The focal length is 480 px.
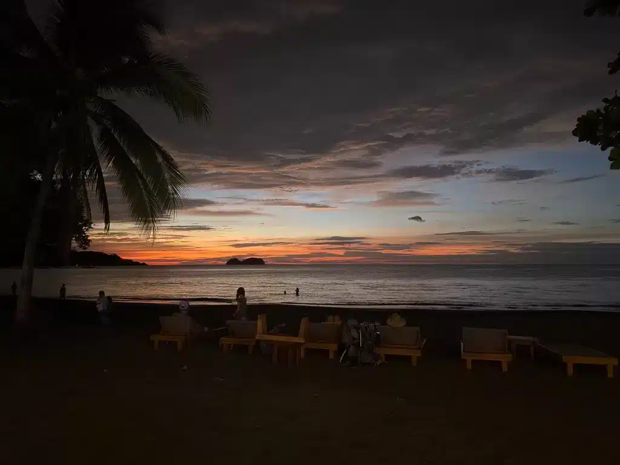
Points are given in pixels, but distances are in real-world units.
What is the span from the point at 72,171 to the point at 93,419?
7045 millimetres

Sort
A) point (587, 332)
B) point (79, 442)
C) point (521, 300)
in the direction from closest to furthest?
point (79, 442)
point (587, 332)
point (521, 300)

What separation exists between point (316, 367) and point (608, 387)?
190 inches

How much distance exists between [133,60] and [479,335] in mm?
9752

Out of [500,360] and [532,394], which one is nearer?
[532,394]

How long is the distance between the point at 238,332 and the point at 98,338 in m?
4.18

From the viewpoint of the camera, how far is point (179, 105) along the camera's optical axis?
11133 millimetres

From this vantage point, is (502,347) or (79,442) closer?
(79,442)

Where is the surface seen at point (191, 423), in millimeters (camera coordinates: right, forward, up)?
(-1429, 5758, -2295)

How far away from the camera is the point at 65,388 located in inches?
285

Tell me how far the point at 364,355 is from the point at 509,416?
10.7ft

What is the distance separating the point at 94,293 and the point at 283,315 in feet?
122

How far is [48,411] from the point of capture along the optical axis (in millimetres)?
6086

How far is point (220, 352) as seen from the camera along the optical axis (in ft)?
34.1

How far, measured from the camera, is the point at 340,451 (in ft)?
16.2

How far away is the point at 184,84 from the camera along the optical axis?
1089 cm

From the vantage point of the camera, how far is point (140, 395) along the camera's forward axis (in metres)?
6.95

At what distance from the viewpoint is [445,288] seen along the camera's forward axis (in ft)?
182

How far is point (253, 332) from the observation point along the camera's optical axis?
10547 millimetres

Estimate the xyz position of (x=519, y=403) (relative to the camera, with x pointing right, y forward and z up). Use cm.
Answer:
(293, 670, -239)

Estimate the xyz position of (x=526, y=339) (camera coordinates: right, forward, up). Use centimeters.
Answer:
(447, 990, -221)

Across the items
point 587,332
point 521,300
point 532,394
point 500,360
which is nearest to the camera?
point 532,394

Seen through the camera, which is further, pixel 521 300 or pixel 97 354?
pixel 521 300
